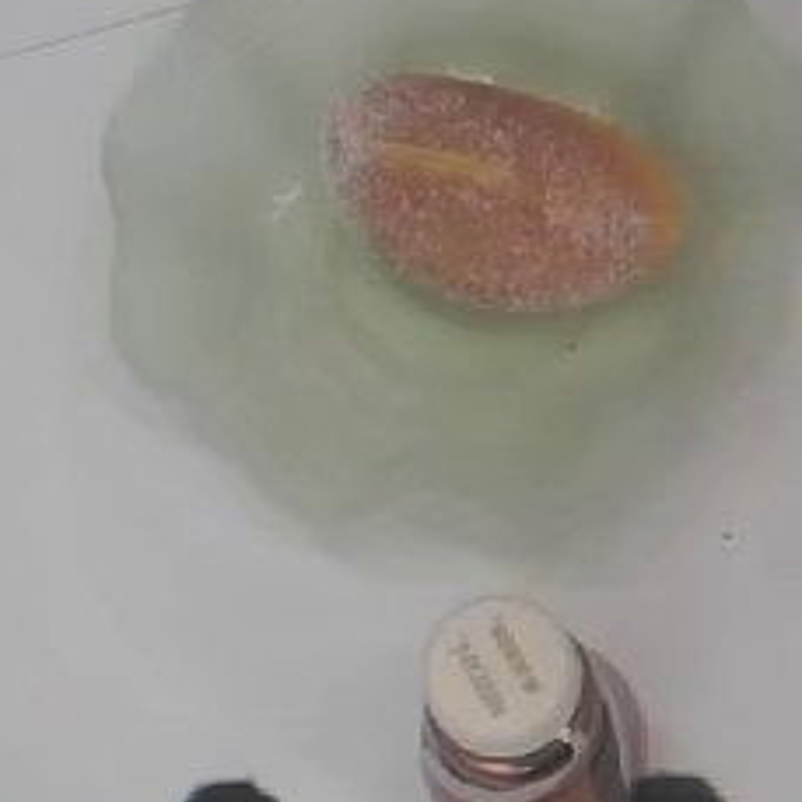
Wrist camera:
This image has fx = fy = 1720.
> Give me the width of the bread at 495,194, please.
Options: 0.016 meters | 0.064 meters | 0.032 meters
0.064 meters
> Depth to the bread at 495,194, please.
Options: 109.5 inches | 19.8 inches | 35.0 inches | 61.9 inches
19.8 inches
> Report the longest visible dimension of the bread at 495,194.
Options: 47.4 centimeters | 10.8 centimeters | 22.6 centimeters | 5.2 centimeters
10.8 centimeters
